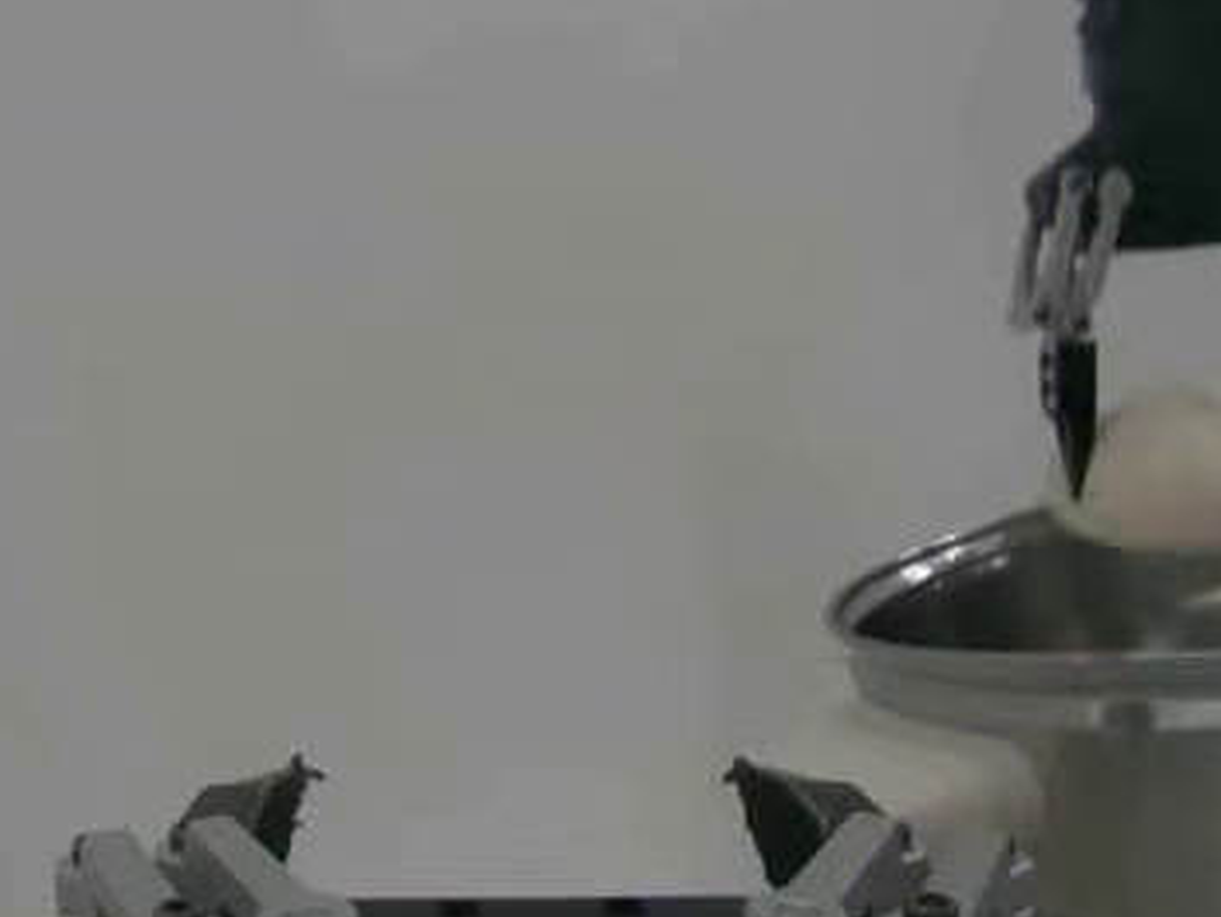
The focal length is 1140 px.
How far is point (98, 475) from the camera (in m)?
0.63
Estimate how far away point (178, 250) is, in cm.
62.6
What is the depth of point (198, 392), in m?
0.64
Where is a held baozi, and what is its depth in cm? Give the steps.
Location: (1177, 472)
Endpoints: (1176, 382), (1176, 548)
Apparent span = 548 - 382 = 166 px
True span ~ 5.8 cm
Distance from the camera = focal length * true span / apparent span = 1140 * 5.8 / 166 = 39.8 cm
